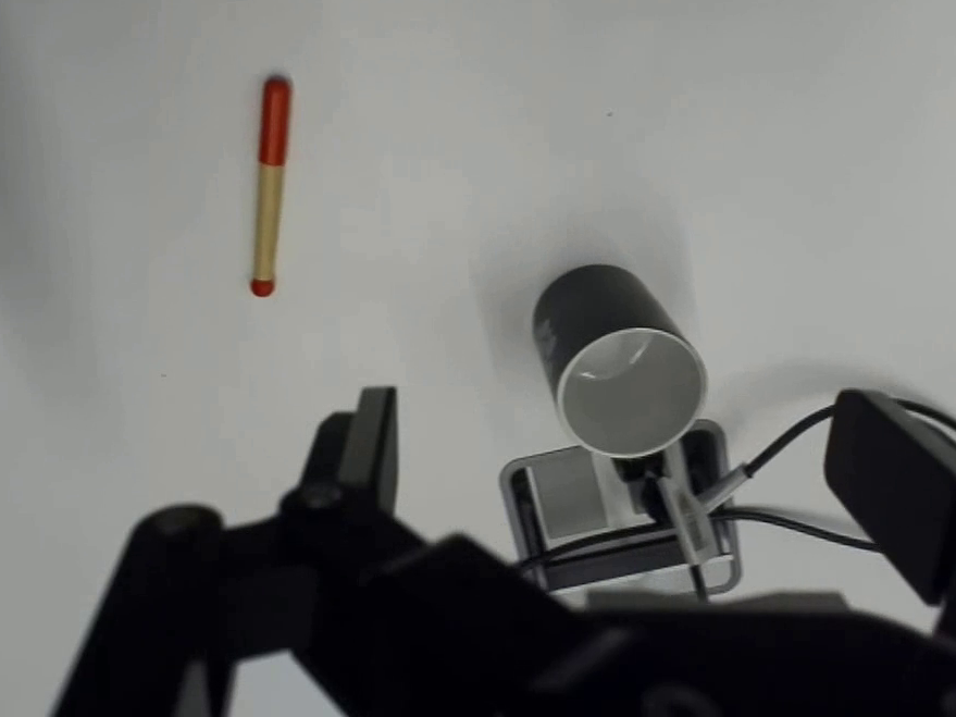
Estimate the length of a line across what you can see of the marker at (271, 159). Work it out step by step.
Real span ≈ 13.5 cm
Edge pixels: (261, 296), (278, 76)
Apparent span = sqrt((278 - 261)^2 + (296 - 76)^2) = 221 px
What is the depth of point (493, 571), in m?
0.093
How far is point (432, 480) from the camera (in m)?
0.576
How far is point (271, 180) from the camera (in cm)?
46.4
